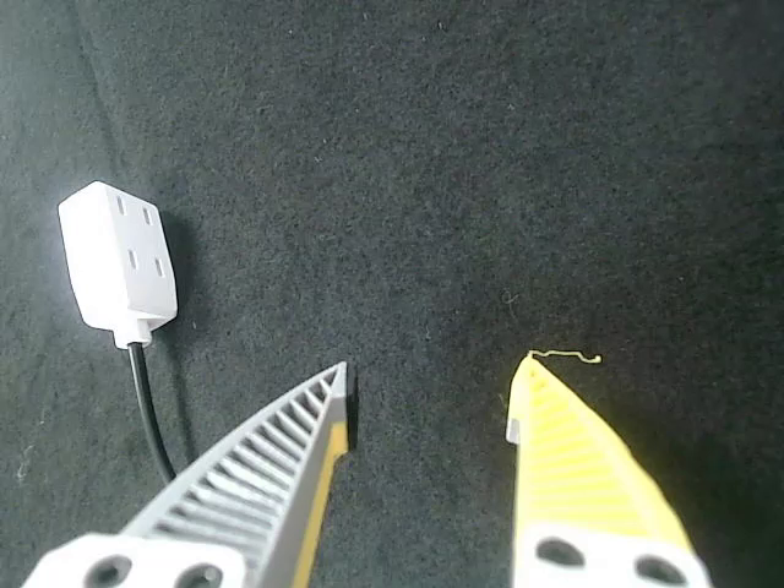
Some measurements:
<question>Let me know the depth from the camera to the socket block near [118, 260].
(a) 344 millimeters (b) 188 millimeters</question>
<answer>b</answer>
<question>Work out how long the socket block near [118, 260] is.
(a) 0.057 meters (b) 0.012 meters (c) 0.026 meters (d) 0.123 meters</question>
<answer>a</answer>
